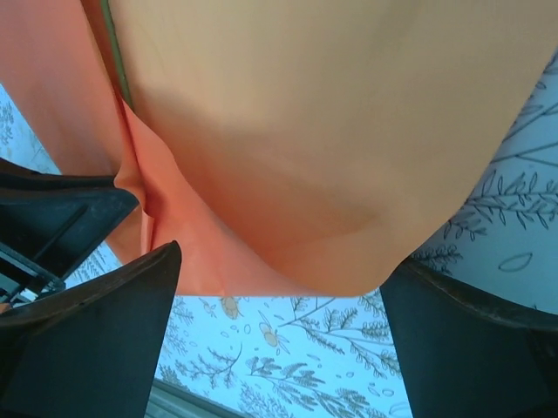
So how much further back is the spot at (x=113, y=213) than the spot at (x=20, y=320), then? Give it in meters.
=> That's about 0.176 m.
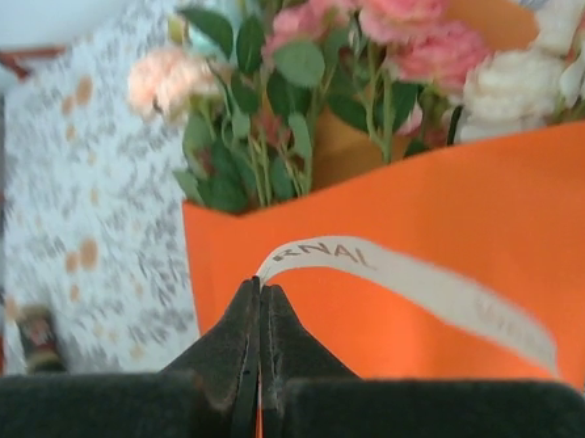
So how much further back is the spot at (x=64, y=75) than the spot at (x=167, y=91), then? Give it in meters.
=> That's about 0.234 m.
